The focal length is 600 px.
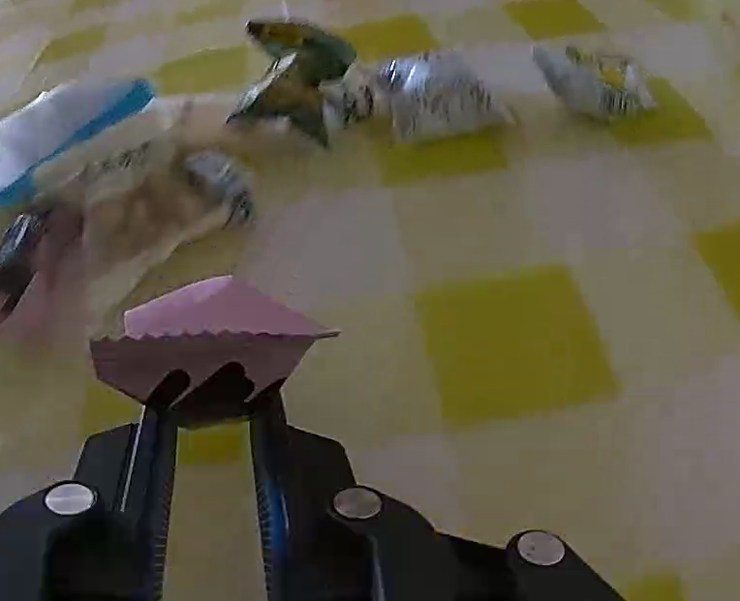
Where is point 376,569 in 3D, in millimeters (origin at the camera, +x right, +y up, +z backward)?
(2, -33, -69)

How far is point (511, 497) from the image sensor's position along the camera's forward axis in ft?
0.510

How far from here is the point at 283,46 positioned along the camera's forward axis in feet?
0.793

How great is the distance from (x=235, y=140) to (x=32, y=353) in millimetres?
126

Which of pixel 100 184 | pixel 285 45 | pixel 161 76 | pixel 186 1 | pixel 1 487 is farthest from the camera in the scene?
pixel 186 1

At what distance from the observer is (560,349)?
185 mm

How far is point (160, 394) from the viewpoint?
92 mm

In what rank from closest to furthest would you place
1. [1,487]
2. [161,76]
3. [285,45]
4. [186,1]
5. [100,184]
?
[1,487] → [100,184] → [285,45] → [161,76] → [186,1]

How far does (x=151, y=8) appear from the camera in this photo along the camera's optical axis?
42.4cm

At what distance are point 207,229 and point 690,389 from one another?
18.5 cm

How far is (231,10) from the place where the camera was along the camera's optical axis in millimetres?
392

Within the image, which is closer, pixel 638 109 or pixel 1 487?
pixel 1 487

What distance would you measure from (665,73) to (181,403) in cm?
31.1

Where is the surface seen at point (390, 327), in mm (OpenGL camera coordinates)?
(7, -9, -197)

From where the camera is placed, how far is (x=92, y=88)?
0.735 feet

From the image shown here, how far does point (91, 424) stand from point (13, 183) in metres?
0.105

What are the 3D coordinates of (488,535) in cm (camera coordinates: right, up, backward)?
(3.4, -6.2, -14.9)

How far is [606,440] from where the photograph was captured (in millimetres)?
163

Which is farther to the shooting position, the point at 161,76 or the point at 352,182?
the point at 161,76

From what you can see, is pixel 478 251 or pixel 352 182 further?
pixel 352 182

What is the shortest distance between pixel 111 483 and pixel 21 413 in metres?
0.130

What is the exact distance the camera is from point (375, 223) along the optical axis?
0.230 metres

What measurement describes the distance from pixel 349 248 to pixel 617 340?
0.339 ft
